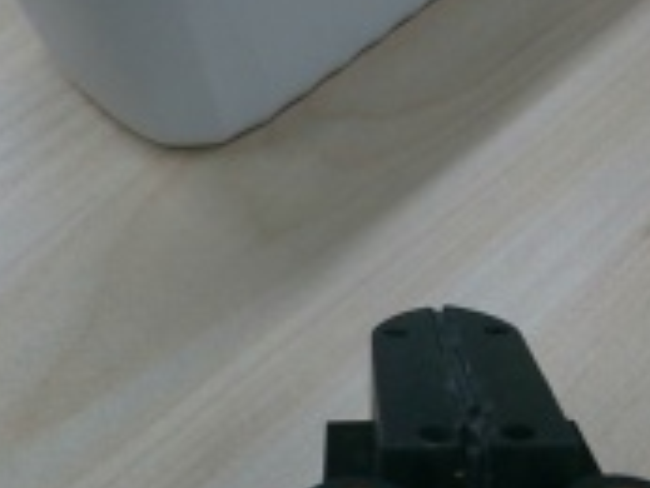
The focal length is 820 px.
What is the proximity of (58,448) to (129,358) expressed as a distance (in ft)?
0.07

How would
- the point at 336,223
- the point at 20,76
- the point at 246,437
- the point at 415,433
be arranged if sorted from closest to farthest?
the point at 415,433 < the point at 246,437 < the point at 336,223 < the point at 20,76

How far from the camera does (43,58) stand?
208 mm

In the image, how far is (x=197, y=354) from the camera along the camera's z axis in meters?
0.15

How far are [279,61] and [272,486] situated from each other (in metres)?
0.09

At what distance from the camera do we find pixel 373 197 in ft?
0.56

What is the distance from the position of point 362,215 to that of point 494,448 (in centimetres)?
9.6

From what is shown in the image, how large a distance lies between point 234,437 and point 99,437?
25 millimetres

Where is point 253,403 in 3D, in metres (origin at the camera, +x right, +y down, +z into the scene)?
(-0.013, 0.029, 0.146)

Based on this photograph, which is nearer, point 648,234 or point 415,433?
point 415,433

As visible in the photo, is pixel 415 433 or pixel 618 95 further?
pixel 618 95

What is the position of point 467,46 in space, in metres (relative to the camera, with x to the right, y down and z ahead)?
(0.033, -0.045, 0.190)

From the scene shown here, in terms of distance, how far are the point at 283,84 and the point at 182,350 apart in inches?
2.35

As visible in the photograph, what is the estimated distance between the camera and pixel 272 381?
0.15 m

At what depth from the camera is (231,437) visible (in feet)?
0.47

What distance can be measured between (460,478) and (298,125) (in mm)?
118

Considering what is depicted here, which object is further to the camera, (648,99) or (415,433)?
(648,99)

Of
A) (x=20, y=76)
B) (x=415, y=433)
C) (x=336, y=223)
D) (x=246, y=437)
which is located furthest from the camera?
(x=20, y=76)

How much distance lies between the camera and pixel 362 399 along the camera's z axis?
0.471ft

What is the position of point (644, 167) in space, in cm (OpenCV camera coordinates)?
(6.5, -1.6, 16.4)

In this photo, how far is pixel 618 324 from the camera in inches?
5.71

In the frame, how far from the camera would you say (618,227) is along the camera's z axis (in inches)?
6.18

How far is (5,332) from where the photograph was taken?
163 millimetres
